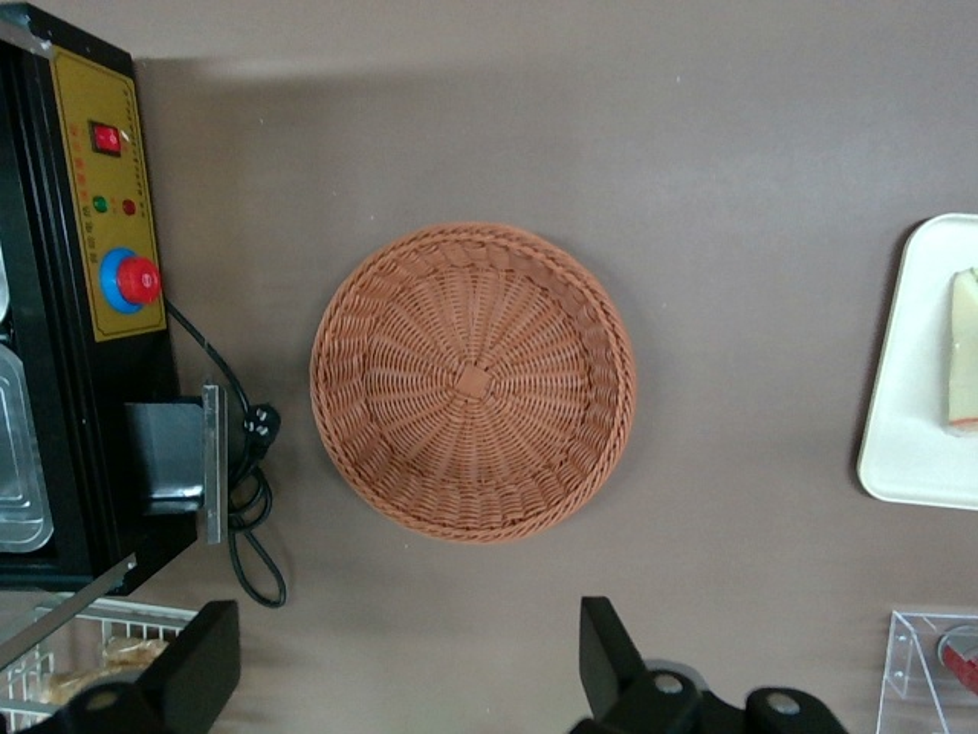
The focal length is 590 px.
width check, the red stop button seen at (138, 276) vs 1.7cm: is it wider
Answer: yes
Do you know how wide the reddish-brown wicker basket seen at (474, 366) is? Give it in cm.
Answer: 28.8cm
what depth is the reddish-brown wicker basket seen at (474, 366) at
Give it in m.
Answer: 0.558m
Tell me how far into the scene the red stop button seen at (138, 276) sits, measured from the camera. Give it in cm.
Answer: 51.8cm
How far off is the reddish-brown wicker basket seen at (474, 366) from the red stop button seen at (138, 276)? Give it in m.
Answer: 0.307m
